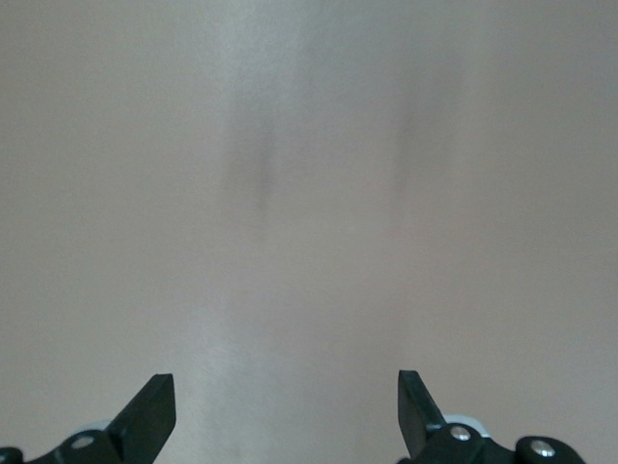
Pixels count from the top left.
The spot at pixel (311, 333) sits twenty-eight centimetres from the camera.
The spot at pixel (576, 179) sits twenty-eight centimetres from the camera.
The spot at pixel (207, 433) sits twenty-eight centimetres from the camera.
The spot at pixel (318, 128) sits twenty-seven centimetres from the camera.
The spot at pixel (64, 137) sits twenty-six centimetres from the camera.
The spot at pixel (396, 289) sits twenty-eight centimetres from the camera.
